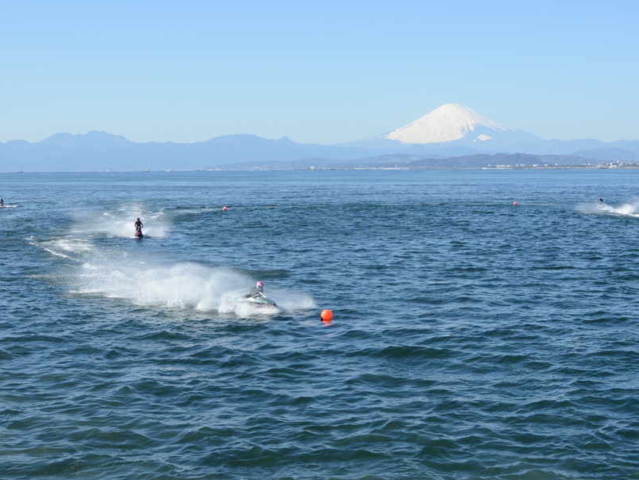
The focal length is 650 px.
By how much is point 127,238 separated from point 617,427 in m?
55.3

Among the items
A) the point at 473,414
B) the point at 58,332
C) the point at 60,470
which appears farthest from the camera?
the point at 58,332

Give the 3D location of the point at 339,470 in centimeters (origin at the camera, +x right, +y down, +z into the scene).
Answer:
(53, 611, 1729)

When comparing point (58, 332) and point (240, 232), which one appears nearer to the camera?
point (58, 332)

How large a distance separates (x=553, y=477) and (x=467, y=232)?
2226 inches

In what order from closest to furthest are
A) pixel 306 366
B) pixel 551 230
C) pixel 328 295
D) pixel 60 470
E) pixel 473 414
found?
pixel 60 470 < pixel 473 414 < pixel 306 366 < pixel 328 295 < pixel 551 230

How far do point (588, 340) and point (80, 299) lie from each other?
88.5ft

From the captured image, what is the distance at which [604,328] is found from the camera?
30.0m

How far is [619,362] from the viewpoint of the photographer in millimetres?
25308

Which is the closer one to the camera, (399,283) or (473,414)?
(473,414)

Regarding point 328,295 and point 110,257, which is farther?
point 110,257

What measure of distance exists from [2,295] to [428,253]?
32.4 metres

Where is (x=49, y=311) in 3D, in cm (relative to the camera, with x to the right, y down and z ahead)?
(-1420, 373, 3453)

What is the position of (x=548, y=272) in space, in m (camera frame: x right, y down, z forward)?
(16.01, 2.29, 45.37)

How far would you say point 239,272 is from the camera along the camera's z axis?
4554 cm

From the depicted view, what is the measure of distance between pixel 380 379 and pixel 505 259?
3045cm

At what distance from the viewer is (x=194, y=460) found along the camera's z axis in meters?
17.9

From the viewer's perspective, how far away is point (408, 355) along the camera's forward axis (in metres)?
26.4

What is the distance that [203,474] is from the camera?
1716 centimetres

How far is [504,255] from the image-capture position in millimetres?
54255

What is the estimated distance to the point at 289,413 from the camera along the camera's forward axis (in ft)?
68.9

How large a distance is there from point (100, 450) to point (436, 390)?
11.2 m

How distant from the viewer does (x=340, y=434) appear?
63.4ft
